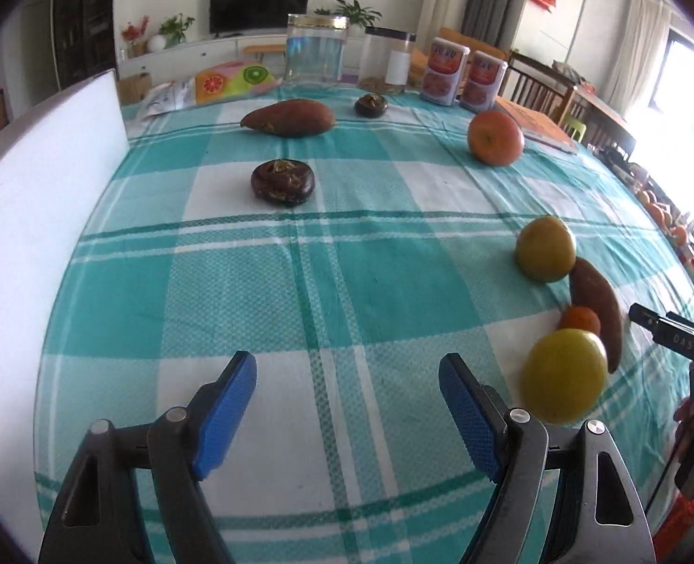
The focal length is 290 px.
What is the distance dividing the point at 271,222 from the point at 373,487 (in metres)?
0.164

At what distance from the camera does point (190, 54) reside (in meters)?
1.650

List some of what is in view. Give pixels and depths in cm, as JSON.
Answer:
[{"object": "yellow-green fruit", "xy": [545, 248], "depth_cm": 16.6}, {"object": "teal checked tablecloth", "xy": [302, 273], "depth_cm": 16.3}, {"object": "large orange", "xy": [496, 138], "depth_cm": 25.6}, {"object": "yellow fruit", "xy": [564, 374], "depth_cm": 10.4}, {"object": "smaller dark fruit", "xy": [371, 105], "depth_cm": 30.5}, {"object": "fruit-print bag", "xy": [229, 80], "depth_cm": 30.3}]

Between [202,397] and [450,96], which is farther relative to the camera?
[450,96]

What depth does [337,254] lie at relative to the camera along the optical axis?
17.6cm

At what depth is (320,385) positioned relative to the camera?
0.416 feet

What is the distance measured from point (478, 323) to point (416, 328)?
0.040m

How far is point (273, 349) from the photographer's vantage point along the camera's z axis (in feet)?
0.439

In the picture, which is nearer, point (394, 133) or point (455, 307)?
point (455, 307)

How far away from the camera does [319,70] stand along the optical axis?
1.132 ft

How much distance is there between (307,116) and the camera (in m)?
0.245

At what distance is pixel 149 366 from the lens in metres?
0.116

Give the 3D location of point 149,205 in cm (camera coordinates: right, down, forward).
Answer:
(-15.4, -5.9, 18.3)

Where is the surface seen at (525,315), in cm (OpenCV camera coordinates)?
(11.8, 2.2, 16.6)

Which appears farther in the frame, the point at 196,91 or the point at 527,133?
the point at 527,133

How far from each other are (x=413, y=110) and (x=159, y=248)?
1.236 feet

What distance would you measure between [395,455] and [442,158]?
0.277 metres

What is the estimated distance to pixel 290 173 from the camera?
187mm
